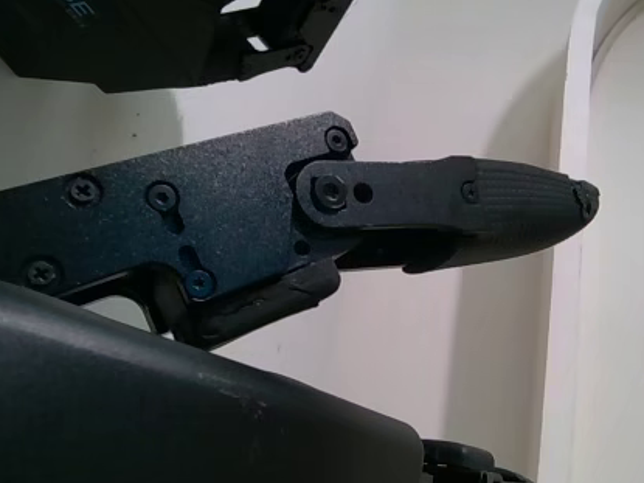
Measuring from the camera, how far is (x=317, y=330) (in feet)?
2.28

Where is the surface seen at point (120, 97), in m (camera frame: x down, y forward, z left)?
(-0.068, 0.301, 0.095)

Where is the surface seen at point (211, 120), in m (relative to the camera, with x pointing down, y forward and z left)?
(-0.075, 0.391, 0.068)

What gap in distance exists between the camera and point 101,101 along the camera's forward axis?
0.29 m

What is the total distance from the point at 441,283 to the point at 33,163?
0.84 m

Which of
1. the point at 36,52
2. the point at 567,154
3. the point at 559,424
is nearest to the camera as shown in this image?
the point at 36,52

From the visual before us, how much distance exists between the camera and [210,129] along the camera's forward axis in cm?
39.0

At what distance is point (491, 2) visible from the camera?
3.874 feet

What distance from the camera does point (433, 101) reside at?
114.3 cm

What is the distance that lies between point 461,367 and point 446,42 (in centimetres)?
62.3

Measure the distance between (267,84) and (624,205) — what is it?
71.1 centimetres

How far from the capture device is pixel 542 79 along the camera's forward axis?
1.11 meters

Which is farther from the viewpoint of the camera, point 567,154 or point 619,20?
point 619,20

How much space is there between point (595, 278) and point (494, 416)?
0.26 m

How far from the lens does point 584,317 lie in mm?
888

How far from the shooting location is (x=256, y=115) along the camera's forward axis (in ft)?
1.51

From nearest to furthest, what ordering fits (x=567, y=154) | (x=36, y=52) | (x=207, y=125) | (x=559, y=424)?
(x=36, y=52) → (x=207, y=125) → (x=559, y=424) → (x=567, y=154)

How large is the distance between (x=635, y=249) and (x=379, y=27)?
0.52 m

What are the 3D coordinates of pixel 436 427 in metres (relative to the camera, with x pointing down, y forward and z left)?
(0.289, 0.921, -0.178)

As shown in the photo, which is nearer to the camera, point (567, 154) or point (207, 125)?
point (207, 125)

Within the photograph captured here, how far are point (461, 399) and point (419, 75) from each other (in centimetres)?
61.1

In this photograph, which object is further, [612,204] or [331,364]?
[612,204]

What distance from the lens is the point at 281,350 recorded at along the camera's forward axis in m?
0.58
